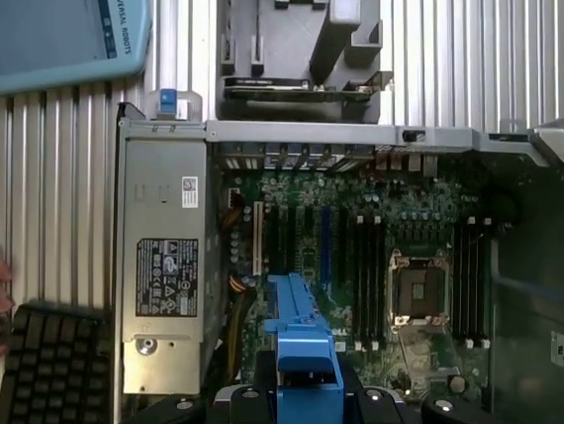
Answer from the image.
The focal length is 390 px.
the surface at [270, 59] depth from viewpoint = 47.9 centimeters
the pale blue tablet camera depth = 44.6 centimeters
